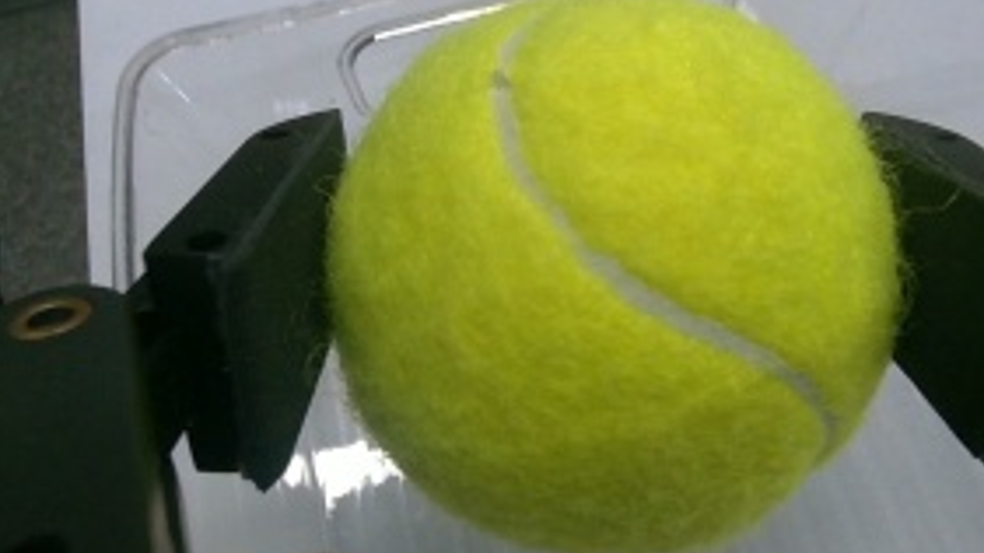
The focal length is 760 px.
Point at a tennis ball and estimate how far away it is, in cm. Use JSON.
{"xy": [614, 285], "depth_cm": 7.4}
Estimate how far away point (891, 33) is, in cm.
22.6
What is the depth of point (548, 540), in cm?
8.6
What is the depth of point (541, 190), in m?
0.075
